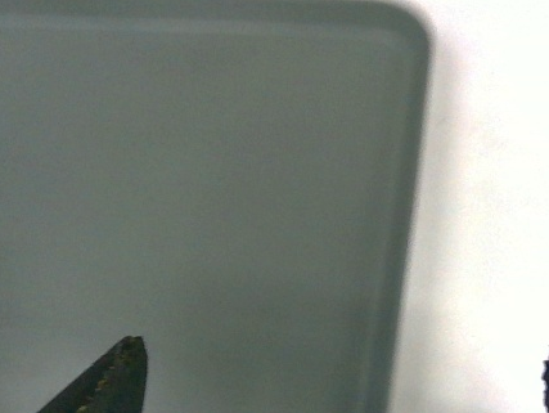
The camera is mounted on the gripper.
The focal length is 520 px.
Operator: Camera-wise, point 358,28 or point 30,394, which is closer?
Robot: Point 30,394.
Operator: I want to know how far point 403,408 is from the camera.
Robot: Approximately 6.6 inches.
Operator: From the camera, how far is point 300,131?
Robot: Approximately 9.2 inches.
Operator: Point 99,82 — depth?
Robot: Approximately 10.8 inches.
